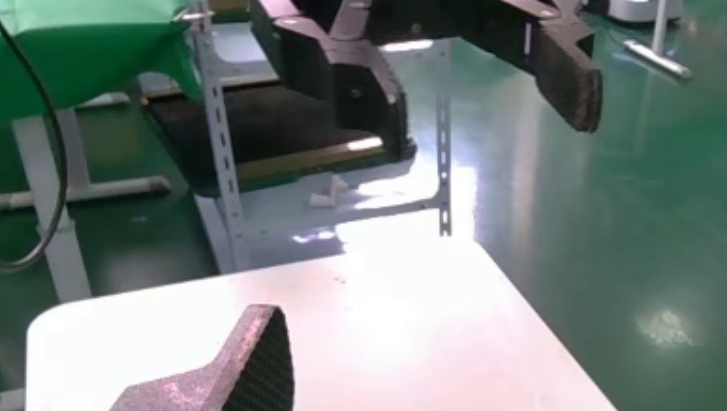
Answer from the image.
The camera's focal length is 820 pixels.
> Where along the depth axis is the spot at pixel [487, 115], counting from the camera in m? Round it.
~3.2 m.
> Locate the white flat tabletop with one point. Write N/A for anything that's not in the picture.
[339, 366]
